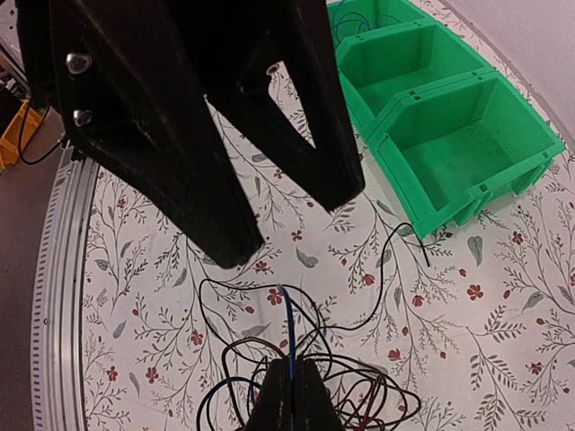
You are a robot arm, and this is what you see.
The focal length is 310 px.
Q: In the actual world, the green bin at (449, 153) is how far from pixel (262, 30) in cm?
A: 30.8 cm
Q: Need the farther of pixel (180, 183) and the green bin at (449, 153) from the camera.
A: the green bin at (449, 153)
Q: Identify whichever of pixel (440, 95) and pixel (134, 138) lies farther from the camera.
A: pixel (440, 95)
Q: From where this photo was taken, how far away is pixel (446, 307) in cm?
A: 25.7 cm
